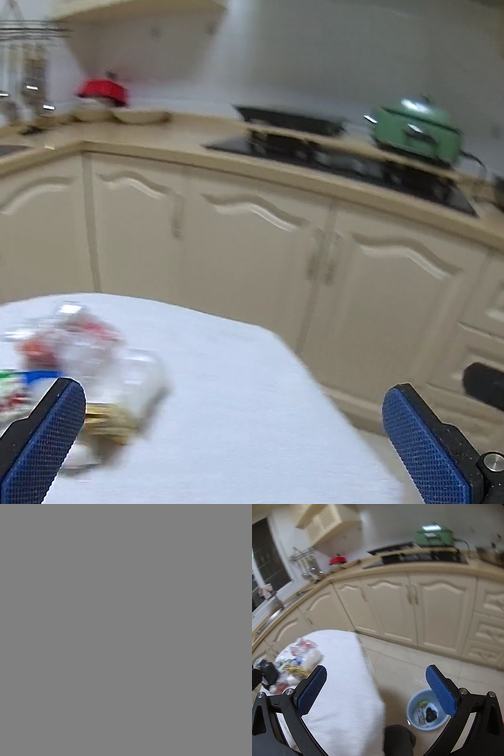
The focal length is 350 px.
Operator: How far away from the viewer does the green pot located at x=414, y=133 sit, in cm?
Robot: 83.1 centimetres
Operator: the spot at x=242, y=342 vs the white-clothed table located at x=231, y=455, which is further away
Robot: the spot at x=242, y=342
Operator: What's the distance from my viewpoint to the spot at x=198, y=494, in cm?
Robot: 23.8 centimetres
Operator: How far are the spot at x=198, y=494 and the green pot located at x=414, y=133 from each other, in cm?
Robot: 89.5 centimetres
